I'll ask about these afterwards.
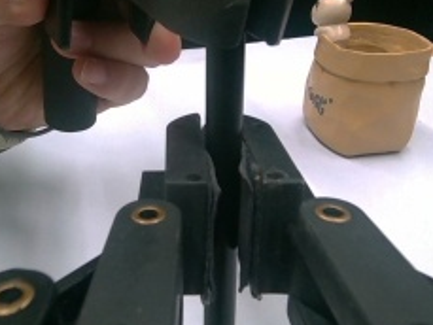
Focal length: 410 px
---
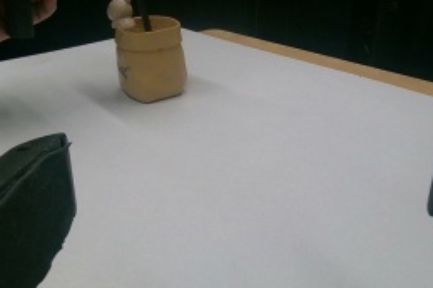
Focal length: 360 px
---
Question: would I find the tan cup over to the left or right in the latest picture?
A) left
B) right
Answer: A

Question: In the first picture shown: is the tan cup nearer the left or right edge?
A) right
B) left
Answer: A

